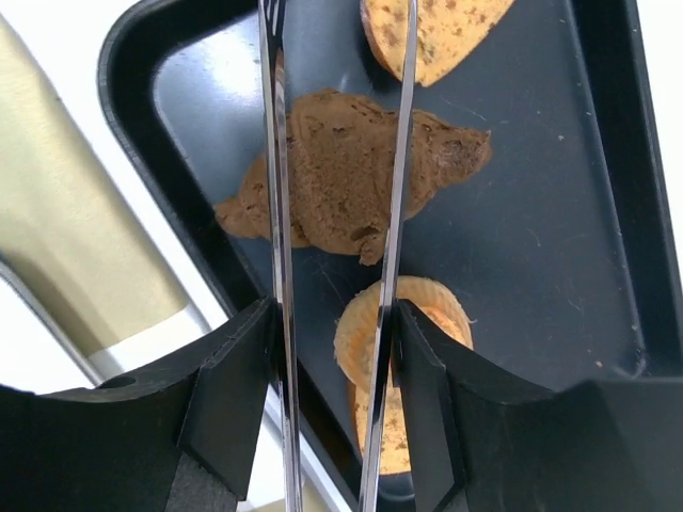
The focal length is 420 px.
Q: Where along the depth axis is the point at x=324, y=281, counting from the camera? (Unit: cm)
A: The point at x=324, y=281 sits about 23 cm away.
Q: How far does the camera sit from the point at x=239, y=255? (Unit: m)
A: About 0.22 m from the camera.
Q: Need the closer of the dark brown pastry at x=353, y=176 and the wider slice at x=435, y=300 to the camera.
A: the dark brown pastry
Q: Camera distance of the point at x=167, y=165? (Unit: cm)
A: Approximately 19 cm.
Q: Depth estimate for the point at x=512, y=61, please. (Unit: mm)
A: Roughly 215 mm.
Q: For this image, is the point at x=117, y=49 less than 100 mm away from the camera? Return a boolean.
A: false
